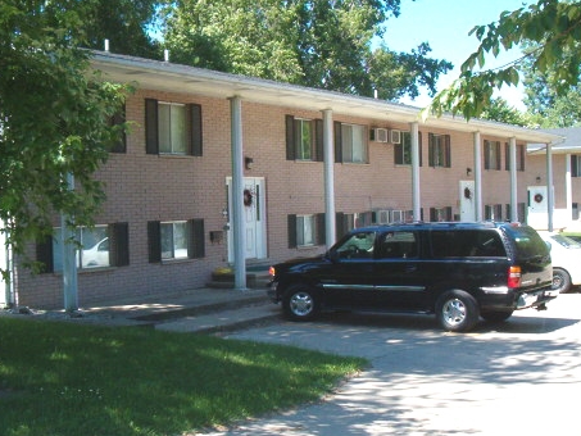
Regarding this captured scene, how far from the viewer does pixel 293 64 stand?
42519 mm

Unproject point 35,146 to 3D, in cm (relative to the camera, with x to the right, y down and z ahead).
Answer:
(-253, -71, 825)

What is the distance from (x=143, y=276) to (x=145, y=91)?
158 inches

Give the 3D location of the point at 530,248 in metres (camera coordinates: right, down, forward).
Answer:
(4.07, 0.51, 14.18)

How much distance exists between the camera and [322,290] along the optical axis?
1527 centimetres

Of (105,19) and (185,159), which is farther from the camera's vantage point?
(105,19)

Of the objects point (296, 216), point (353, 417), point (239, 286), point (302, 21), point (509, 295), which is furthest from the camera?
point (302, 21)

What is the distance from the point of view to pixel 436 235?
1433 centimetres

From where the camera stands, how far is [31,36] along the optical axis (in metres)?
9.25

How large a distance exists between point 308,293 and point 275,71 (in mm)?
28329

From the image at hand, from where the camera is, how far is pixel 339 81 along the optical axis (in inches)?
1862

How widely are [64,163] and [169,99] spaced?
422 inches

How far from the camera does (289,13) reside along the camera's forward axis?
44.0m

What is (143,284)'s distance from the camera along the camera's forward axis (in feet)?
59.4

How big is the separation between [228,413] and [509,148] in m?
30.3

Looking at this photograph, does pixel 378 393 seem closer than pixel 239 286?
Yes

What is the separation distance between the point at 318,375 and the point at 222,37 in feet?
110

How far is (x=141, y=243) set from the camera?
18151 mm

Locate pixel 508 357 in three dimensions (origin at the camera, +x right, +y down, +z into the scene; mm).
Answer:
(3105, 1981, 11924)

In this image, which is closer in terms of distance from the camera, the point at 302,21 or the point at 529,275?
the point at 529,275

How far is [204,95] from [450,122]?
1175cm

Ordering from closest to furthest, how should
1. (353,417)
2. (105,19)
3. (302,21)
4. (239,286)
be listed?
(353,417) → (239,286) → (105,19) → (302,21)

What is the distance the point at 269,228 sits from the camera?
22.0 m
